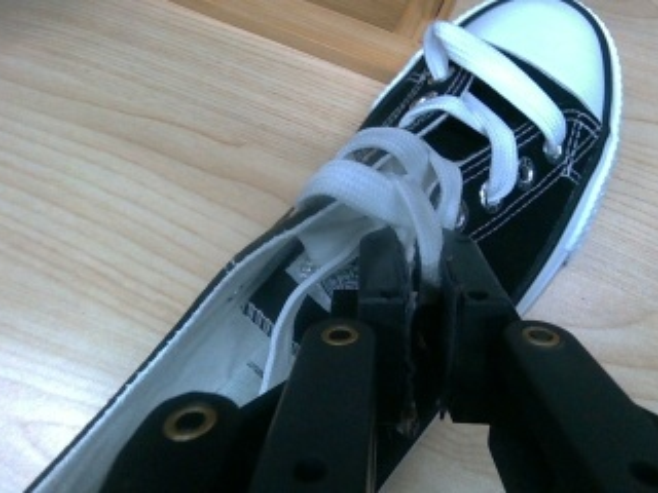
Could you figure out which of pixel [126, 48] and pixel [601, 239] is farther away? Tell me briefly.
I'd go with pixel [126, 48].

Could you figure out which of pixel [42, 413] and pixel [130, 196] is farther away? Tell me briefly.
I'd go with pixel [130, 196].

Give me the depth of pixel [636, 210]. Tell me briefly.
It's about 18.5 centimetres away.

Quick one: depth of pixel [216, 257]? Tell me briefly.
Looks like 18.2 centimetres.

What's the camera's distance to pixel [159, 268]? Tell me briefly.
It's 18.1 centimetres away.

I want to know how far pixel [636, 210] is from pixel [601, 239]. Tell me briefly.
It's about 2.3 centimetres.

